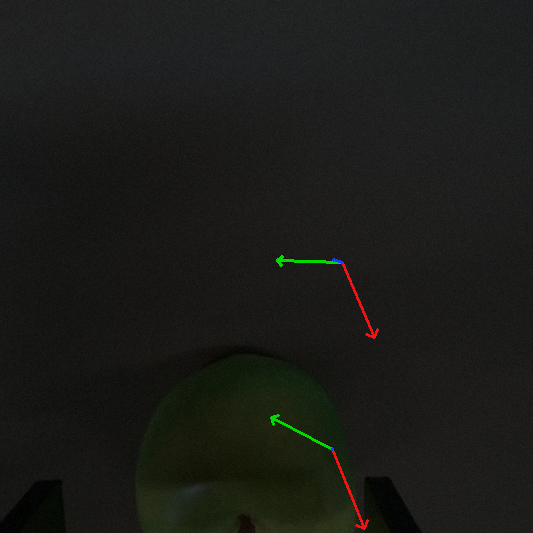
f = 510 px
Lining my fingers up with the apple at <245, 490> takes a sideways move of 1.0 cm to the right.
